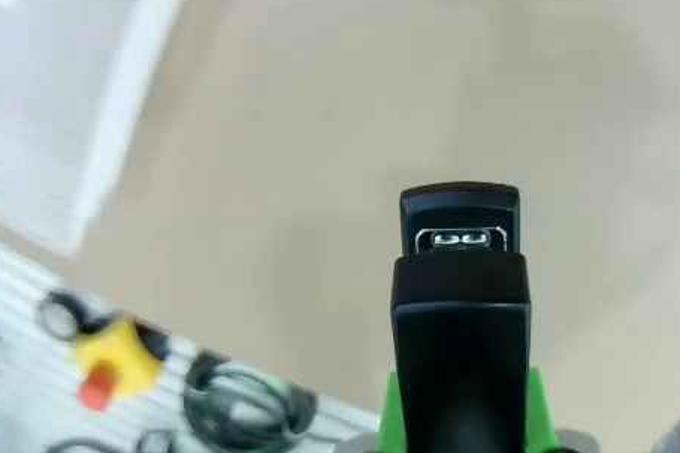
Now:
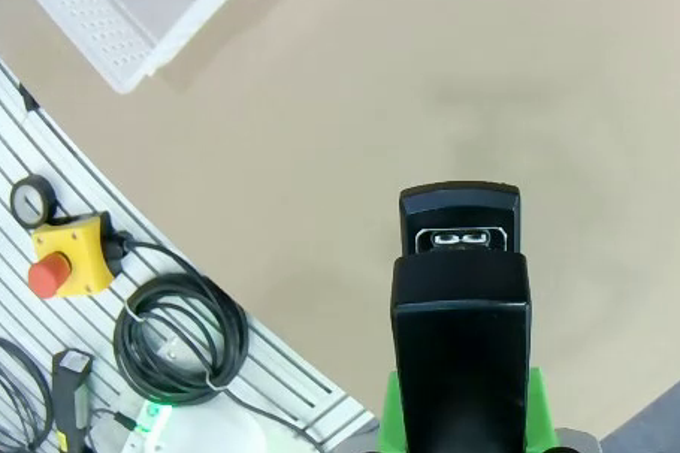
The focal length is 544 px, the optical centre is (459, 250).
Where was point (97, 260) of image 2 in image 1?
[141, 354]
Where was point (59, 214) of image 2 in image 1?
[89, 319]
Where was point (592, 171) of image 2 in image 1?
[624, 145]
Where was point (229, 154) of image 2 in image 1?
[216, 247]
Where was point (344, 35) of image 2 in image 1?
[288, 83]
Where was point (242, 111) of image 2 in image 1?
[212, 200]
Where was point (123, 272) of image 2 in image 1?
[172, 352]
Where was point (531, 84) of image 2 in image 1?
[524, 69]
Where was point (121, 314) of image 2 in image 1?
[185, 391]
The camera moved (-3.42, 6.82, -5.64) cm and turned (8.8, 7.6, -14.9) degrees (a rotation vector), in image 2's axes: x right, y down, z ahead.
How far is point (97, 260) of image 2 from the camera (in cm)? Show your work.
Same point in image 1: (141, 354)
Lens distortion: too large to triangulate
Depth by eye ≈ 46.1 cm
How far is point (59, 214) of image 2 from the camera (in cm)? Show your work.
Same point in image 1: (89, 319)
Lens distortion: too large to triangulate
Depth by eye ≈ 48.0 cm
